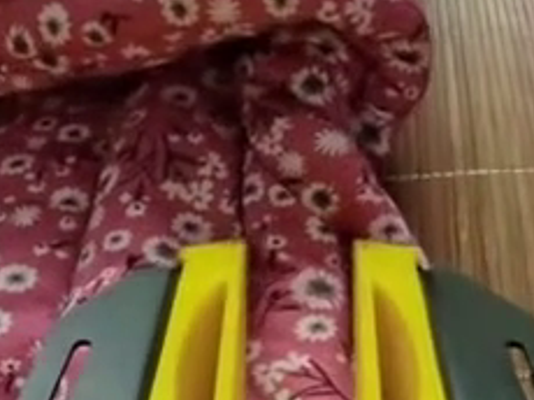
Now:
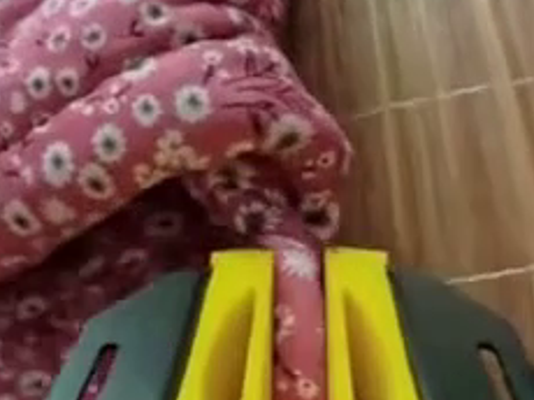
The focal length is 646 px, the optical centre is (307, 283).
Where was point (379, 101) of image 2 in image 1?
[440, 29]
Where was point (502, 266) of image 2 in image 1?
out of view
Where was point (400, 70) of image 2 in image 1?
[460, 10]
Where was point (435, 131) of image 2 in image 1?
[490, 58]
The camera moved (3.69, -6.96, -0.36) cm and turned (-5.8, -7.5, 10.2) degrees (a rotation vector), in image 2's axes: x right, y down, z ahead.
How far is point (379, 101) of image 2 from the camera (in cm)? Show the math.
Match in image 1: (440, 29)
Lens distortion: too large to triangulate
Depth ~ 22.9 cm
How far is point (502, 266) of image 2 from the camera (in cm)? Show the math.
Match in image 1: out of view, so can't triangulate
Depth ~ 19.4 cm
